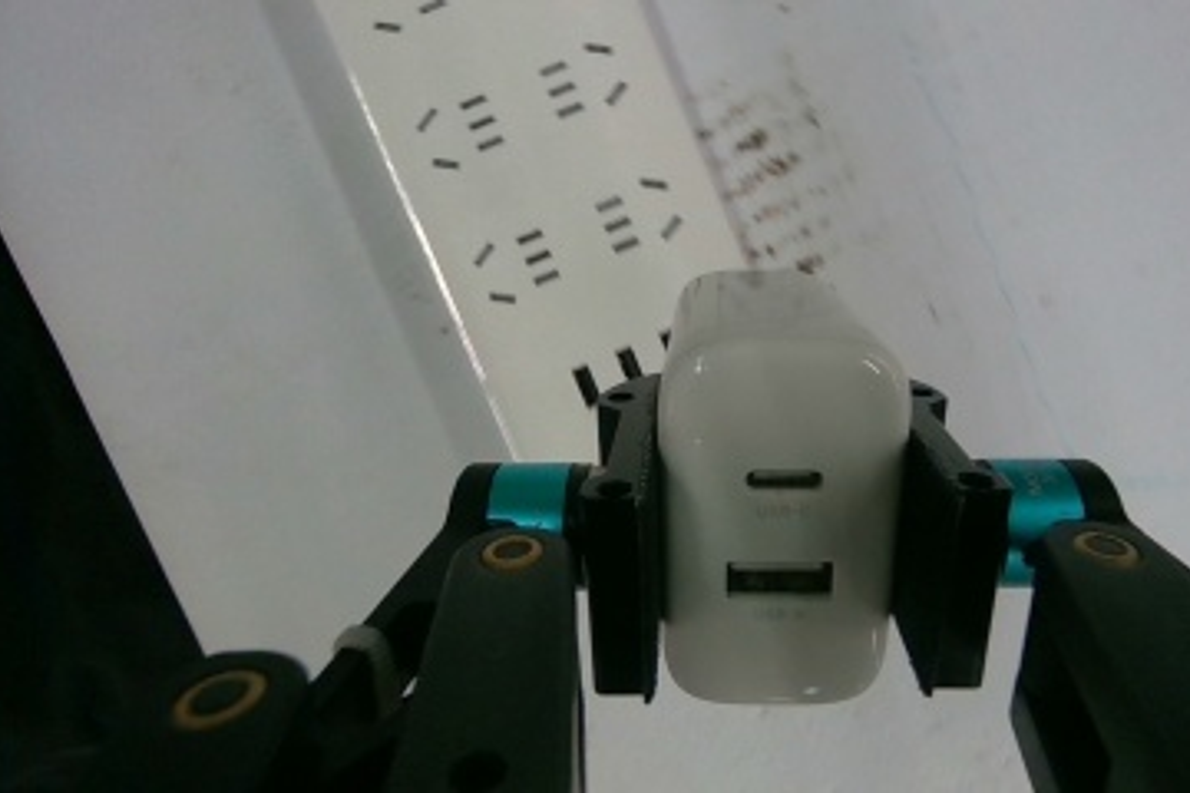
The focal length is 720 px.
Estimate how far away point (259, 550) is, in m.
0.243
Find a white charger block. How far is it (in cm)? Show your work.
Location: (785, 510)
Opposite edges: (666, 487), (897, 487)
Size in pixels = 897 - 666 = 231 px
Actual size ≈ 2.8 cm
Depth = focal length · actual size / size in pixels = 720 · 2.8 / 231 = 8.7 cm
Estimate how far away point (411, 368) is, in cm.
24.0
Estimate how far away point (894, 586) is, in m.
0.094
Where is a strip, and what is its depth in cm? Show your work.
Location: (523, 199)
Opposite edges: (424, 241), (688, 127)
Size in pixels = √((688 - 424)² + (241 - 127)²) = 288 px
Actual size ≈ 8.4 cm
Depth = focal length · actual size / size in pixels = 720 · 8.4 / 288 = 21.0 cm
